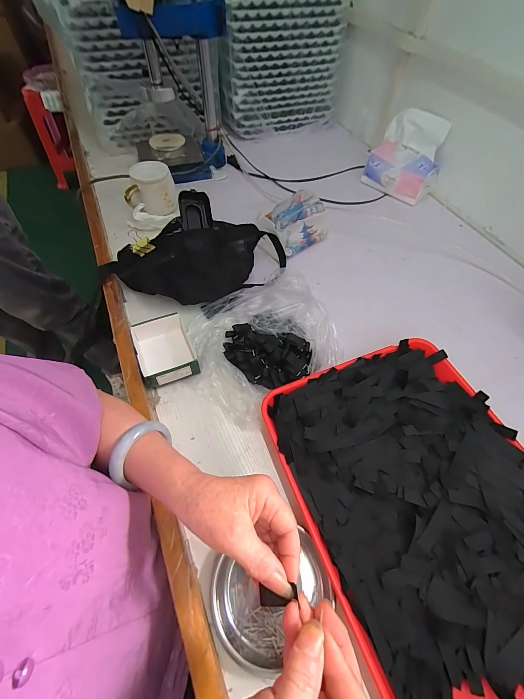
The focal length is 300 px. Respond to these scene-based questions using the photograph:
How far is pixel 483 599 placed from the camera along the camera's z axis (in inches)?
12.06

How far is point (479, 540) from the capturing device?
0.328 m

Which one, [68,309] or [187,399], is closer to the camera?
[187,399]

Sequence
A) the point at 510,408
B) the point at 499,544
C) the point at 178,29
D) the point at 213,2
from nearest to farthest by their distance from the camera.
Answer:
the point at 499,544
the point at 510,408
the point at 213,2
the point at 178,29

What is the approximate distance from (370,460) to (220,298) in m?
0.339

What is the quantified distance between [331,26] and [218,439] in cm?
100.9

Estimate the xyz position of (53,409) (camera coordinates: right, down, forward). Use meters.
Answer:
(-0.198, 0.057, 0.281)

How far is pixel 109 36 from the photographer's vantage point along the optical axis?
25.29 inches

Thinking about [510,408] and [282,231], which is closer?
[510,408]

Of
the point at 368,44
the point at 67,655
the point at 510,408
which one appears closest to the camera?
the point at 67,655

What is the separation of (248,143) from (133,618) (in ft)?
3.517

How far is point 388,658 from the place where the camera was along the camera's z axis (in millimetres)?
295

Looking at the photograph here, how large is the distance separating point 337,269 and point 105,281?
444mm

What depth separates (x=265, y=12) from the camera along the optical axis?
675 mm

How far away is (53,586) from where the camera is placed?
0.195 meters

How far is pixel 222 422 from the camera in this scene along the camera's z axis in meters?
0.429

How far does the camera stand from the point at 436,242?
0.650m

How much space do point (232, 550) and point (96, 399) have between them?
20.5 centimetres

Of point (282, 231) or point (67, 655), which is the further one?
point (282, 231)

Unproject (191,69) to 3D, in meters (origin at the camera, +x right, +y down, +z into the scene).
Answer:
(-0.170, -0.678, 0.716)

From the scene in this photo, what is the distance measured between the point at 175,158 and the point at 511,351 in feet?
2.694

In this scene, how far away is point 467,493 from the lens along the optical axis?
1.162 ft

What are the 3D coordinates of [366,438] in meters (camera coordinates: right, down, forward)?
(0.140, 0.120, 0.396)
